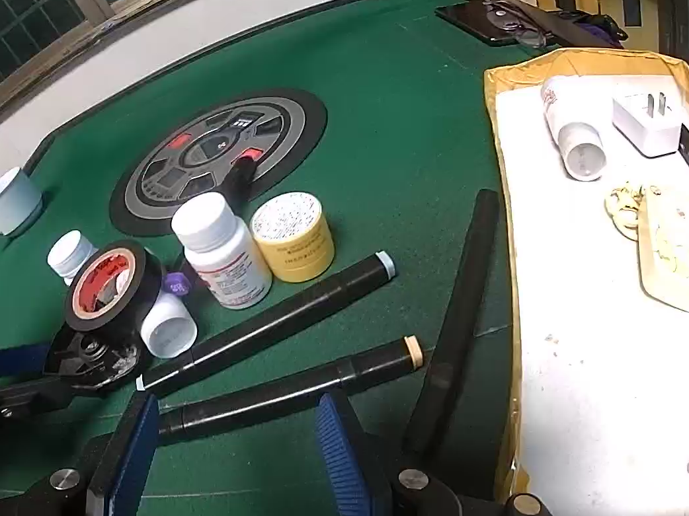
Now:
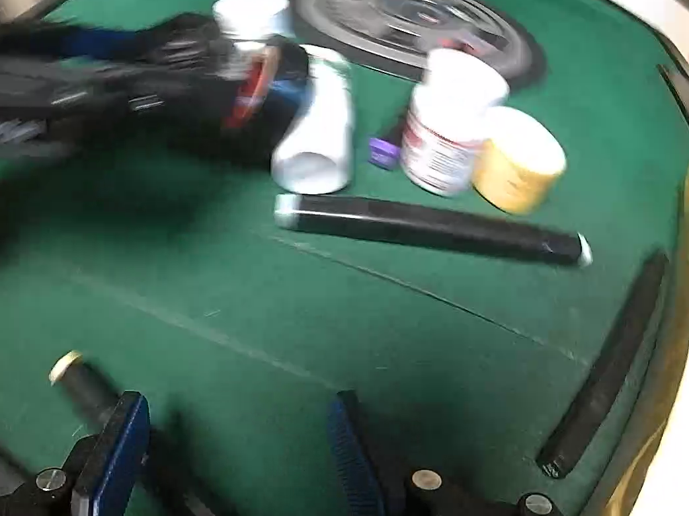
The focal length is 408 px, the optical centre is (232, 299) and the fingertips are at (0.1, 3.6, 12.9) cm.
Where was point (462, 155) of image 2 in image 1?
[234, 272]
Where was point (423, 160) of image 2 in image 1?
[218, 293]
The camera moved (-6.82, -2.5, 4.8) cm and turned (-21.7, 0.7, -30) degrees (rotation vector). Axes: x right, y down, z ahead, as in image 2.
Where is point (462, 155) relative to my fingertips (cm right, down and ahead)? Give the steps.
In image 1: (234, 272)
Lens distortion: too large to triangulate
Depth ≈ 14.4 cm
Right of the camera ≈ 9.7 cm
Down from the camera ≈ -6.1 cm
From the fingertips = (right, down, depth) - fingertips = (9.7, -6.1, 14.4) - (0.1, 3.6, 12.9) = (9.6, -9.7, 1.5) cm
Between the fingers? no
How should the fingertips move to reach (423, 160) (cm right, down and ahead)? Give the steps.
In image 1: (218, 293)
Lens distortion: too large to triangulate
Depth ≈ 15.9 cm
Right of the camera ≈ 8.4 cm
Down from the camera ≈ -6.2 cm
From the fingertips = (right, down, depth) - fingertips = (8.4, -6.2, 15.9) - (0.1, 3.6, 12.9) = (8.3, -9.8, 3.0) cm
Between the fingers? no
